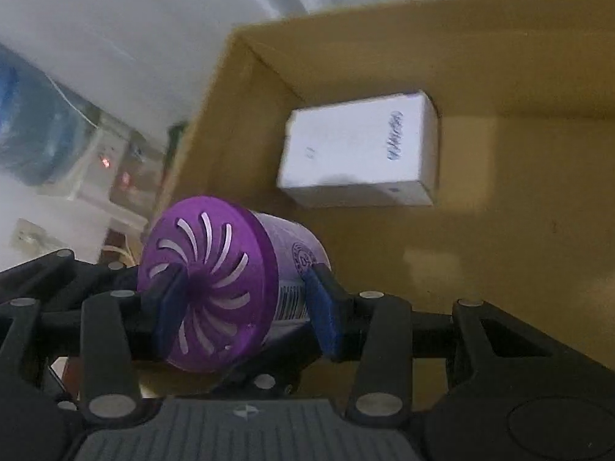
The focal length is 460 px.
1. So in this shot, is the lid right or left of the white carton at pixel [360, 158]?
left
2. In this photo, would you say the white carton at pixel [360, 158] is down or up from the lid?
up
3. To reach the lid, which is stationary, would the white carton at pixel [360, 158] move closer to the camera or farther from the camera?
closer
